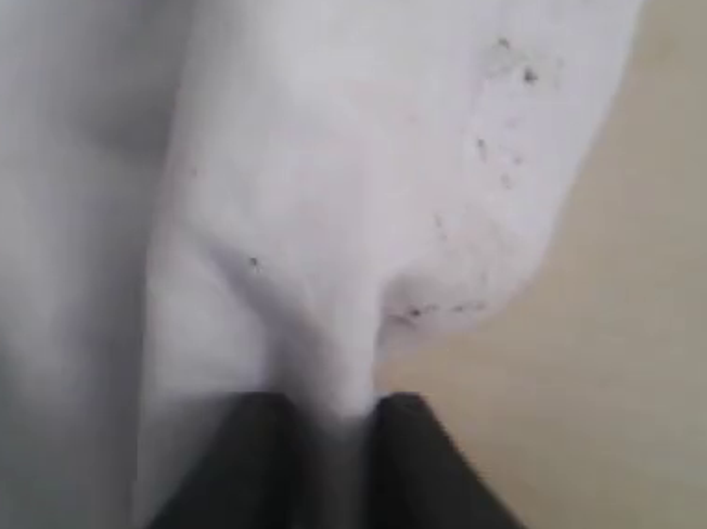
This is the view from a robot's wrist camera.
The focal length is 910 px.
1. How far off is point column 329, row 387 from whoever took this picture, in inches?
4.5
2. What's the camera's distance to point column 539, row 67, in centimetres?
12.5
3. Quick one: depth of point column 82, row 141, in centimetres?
14.3
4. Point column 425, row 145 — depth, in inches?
4.7
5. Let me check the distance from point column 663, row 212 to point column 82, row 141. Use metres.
0.088
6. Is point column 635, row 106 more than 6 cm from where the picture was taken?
Yes
